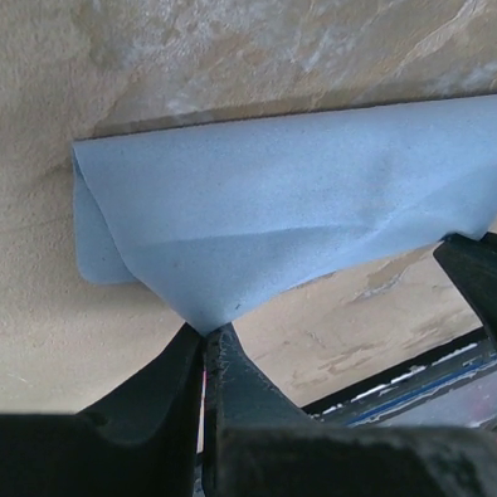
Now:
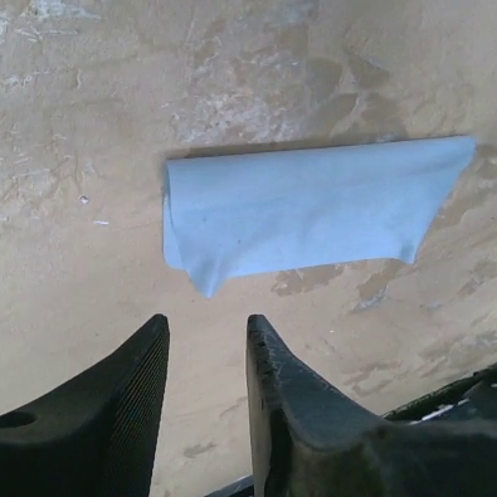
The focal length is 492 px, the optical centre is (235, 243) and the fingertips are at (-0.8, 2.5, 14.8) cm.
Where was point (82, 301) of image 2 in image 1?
out of view
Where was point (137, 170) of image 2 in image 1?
[7, 125]
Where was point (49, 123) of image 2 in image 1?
out of view
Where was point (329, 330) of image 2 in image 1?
[318, 323]
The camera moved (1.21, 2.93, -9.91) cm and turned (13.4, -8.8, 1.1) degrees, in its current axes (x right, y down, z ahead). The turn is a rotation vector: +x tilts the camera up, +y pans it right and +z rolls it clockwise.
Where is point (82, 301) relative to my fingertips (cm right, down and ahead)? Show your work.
In image 1: out of view, so can't triangulate
Estimated depth ≈ 22.5 cm
Right of the camera = (x − centre x) × depth ÷ focal length = (82 − 235) × 22.5 ÷ 492 = -7.0 cm
Down from the camera = (y − centre y) × depth ÷ focal length = (301 − 243) × 22.5 ÷ 492 = 2.7 cm
From the fingertips = (right, down, depth) − fingertips = (-7.0, 2.7, 22.5) − (-0.8, 2.5, 14.8) = (-6.2, 0.2, 7.7) cm
Would closing now pinch that exact spot? no
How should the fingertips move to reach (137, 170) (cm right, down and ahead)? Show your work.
In image 1: (7, 125)
Lens distortion: small
With the camera's turn undone = (7, 125) rotated by (-13.4, 8.8, -1.1) degrees = (97, 249)
Parallax in y = 249 − 170 = 79 px
Pixels from centre = 249 − 243 = 6 px
Depth = (focal length × move down − pixels from centre × move ahead) ÷ parallax = (492 × 2.93 − 6 × (-9.91)) ÷ 79 = (1441.56 − (-59.46)) ÷ 79 = 1501.02 ÷ 79 = 19.0 cm
Right of the camera = (x − centre x) × depth ÷ focal length = (137 − 235) × 19.0 ÷ 492 = -3.8 cm
Down from the camera = (y − centre y) × depth ÷ focal length = (170 − 243) × 19.0 ÷ 492 = -2.8 cm
From the fingertips = (right, down, depth) − fingertips = (-3.8, -2.8, 19.0) − (-0.8, 2.5, 14.8) = (-3.0, -5.3, 4.2) cm
Would closing now pinch that exact spot? no
